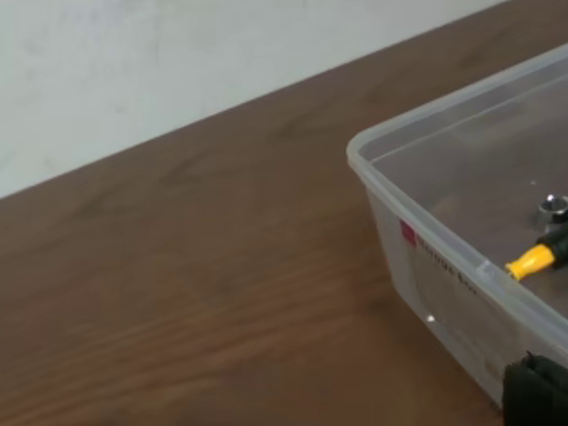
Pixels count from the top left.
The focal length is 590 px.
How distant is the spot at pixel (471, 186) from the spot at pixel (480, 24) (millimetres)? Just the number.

370

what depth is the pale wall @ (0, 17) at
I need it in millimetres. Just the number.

506

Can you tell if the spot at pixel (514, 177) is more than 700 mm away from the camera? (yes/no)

No

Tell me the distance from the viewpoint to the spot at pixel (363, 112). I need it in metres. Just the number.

0.549

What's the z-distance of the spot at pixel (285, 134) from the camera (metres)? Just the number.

0.550

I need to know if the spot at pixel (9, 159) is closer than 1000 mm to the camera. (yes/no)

Yes

